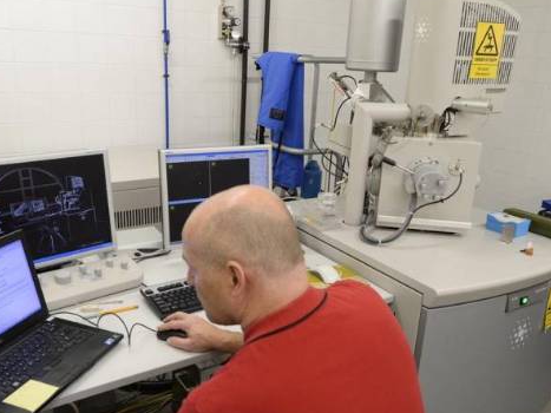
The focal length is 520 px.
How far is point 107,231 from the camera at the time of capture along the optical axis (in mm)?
1797

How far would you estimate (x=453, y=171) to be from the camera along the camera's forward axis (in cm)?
207

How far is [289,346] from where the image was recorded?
904 mm

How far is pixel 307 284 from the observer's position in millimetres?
1031

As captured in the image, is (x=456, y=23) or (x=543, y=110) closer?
(x=456, y=23)

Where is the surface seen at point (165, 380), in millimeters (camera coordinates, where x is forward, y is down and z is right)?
(2383, 809, -510)

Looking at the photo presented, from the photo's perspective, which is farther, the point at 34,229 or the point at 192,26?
the point at 192,26

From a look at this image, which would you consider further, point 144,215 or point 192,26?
point 192,26

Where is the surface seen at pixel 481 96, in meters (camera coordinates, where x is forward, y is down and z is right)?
(2.06, -0.43, 0.81)

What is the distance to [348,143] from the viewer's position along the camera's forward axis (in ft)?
7.07

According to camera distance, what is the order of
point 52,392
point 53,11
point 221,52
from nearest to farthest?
point 52,392
point 53,11
point 221,52

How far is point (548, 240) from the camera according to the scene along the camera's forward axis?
2.21 meters

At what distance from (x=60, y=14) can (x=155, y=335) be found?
6.80 feet

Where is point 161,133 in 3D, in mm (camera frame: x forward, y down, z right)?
(3270, -454, -720)

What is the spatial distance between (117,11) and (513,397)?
276 cm

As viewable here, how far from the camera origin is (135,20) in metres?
3.01

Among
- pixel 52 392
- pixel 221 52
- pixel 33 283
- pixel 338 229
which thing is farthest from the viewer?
pixel 221 52

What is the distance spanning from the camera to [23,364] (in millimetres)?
1315

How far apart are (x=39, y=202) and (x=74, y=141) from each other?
1504mm

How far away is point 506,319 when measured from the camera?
1.85 metres

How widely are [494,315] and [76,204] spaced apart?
1.48 m

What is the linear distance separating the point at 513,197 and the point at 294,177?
5.38 feet

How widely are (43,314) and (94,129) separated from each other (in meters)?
1.76
